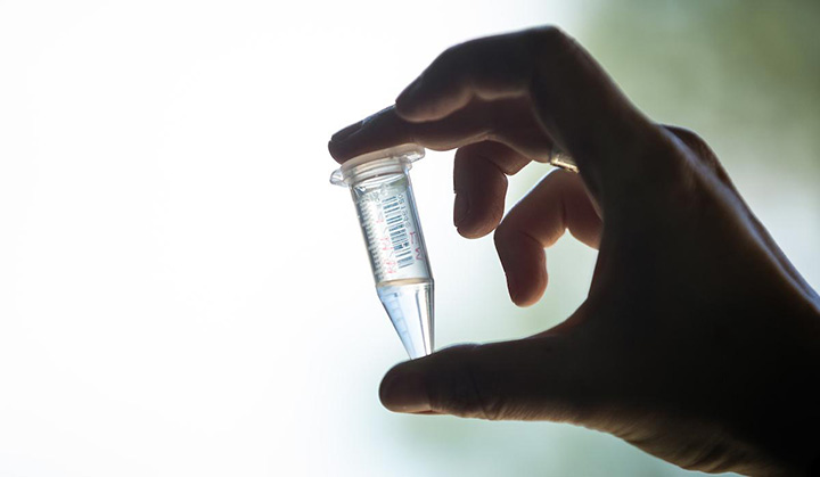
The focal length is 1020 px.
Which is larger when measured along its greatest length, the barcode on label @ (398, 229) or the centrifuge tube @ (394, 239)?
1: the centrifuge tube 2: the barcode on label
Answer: 1
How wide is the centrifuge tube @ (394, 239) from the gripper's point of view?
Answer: 1.6 centimetres.
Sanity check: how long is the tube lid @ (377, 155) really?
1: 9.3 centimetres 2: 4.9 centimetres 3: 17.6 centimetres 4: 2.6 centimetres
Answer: 4
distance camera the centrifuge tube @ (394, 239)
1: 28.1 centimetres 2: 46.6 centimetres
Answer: 1
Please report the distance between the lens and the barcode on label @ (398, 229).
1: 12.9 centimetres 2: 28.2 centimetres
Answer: 2
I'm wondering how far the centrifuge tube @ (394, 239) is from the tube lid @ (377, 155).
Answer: 2.4 centimetres.
